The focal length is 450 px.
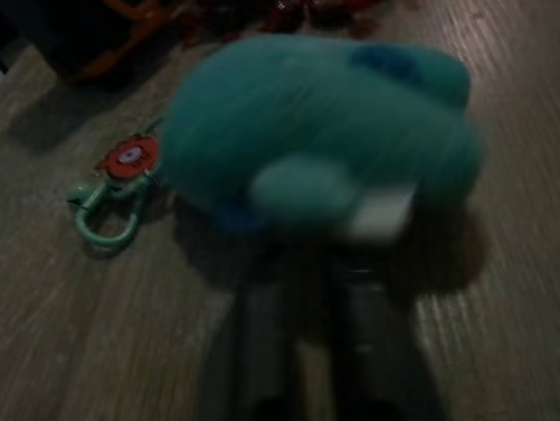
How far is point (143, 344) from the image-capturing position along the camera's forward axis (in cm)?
12.5

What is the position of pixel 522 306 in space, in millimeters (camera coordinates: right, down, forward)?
(54, 21, 102)

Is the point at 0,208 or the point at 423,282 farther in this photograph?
the point at 0,208

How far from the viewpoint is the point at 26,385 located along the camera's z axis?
12.8cm

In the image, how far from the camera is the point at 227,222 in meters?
0.121

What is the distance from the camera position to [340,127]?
102 millimetres

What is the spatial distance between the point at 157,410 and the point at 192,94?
8.3cm

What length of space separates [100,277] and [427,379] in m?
0.111

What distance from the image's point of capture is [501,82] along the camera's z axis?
0.151 meters

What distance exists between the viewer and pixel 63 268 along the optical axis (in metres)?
0.156

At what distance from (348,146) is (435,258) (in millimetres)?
38

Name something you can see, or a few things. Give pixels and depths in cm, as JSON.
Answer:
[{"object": "small red disc charm", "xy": [131, 157], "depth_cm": 17.2}, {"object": "green clasp", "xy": [101, 217], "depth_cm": 16.8}, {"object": "fluffy teal plush key fob", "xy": [315, 133], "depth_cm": 10.3}]

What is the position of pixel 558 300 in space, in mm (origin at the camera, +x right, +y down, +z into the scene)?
(62, 20, 100)

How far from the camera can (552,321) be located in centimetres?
9.8

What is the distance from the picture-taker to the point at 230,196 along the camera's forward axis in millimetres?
118

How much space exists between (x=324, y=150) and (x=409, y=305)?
42 mm

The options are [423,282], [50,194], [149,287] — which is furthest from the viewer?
[50,194]

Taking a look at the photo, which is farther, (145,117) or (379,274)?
(145,117)
